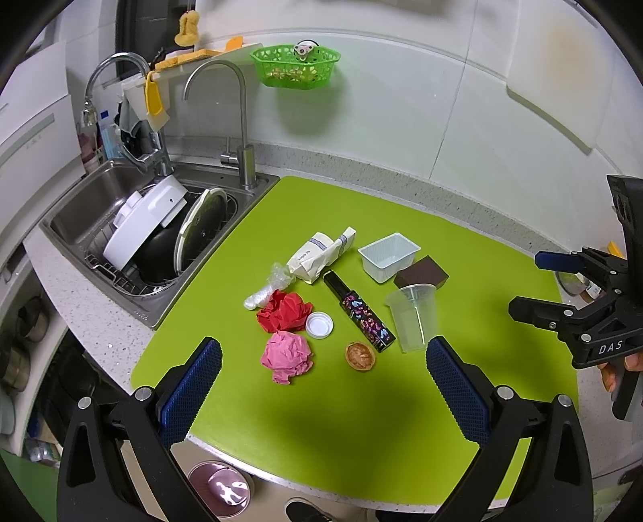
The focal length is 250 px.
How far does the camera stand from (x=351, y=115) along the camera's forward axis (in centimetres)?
41.3

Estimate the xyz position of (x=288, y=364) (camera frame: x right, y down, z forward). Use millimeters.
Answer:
(-37, 94, 236)

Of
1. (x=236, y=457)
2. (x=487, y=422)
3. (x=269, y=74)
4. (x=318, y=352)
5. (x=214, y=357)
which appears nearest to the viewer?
(x=487, y=422)

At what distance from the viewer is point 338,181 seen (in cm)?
52.2

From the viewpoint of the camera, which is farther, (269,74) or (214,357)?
(269,74)

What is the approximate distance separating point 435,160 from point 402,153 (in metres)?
0.069

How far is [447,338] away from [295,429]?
0.737 ft

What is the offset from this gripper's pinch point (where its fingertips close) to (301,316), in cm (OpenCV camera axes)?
(-2.6, 1.5, 14.0)

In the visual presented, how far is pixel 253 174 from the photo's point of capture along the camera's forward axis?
0.469m

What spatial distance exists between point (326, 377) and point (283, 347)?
0.202 feet

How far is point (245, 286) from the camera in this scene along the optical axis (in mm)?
323

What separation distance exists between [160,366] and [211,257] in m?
0.179

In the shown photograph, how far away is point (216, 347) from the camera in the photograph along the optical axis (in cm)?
10.3

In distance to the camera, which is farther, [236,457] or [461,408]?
[236,457]

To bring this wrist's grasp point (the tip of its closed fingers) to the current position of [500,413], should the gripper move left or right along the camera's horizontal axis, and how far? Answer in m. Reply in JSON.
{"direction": "right", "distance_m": 0.056}

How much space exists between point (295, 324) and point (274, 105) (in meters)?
0.457

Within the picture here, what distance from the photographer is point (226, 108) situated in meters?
0.464

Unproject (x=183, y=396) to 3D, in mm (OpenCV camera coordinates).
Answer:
(-50, 44, 69)

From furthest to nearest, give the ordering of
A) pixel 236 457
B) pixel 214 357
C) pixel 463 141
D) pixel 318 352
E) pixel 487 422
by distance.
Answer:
pixel 463 141 > pixel 318 352 > pixel 236 457 > pixel 214 357 > pixel 487 422

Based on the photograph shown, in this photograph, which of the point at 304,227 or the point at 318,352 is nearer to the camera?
the point at 318,352

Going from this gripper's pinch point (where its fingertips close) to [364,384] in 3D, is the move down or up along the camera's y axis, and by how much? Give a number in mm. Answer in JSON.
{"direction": "down", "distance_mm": 92}

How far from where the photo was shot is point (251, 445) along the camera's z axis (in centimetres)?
19.7

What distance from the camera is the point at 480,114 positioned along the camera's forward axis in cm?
31.7

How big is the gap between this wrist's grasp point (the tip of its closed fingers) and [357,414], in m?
0.159

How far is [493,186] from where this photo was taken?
40.7 cm

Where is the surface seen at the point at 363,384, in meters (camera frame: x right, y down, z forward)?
(0.044, 0.127, 0.253)

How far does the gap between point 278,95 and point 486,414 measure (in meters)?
0.572
